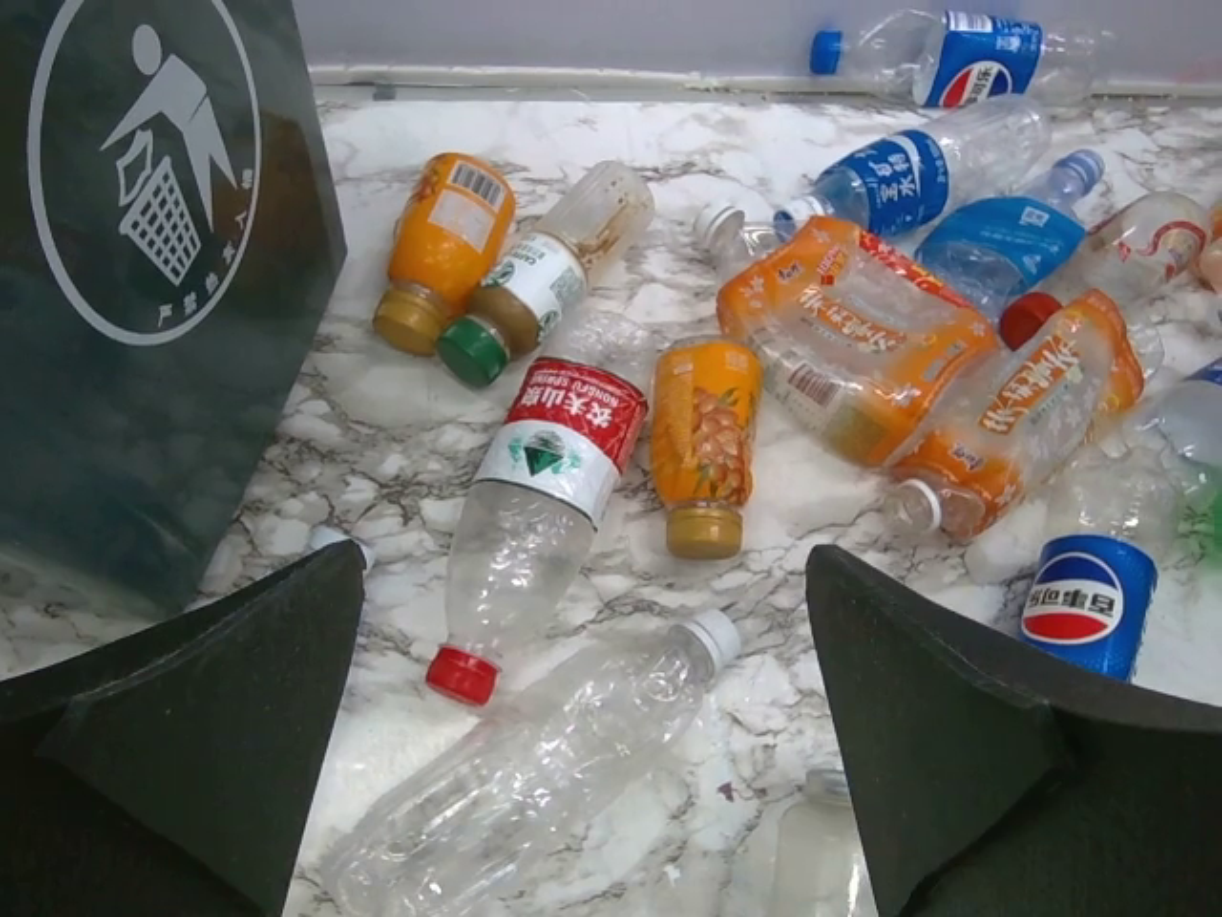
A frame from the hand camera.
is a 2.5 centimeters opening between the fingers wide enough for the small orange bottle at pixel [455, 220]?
No.
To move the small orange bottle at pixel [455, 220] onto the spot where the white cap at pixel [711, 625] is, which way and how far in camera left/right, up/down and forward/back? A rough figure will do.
14 centimeters right, then 22 centimeters down, then 6 centimeters back.
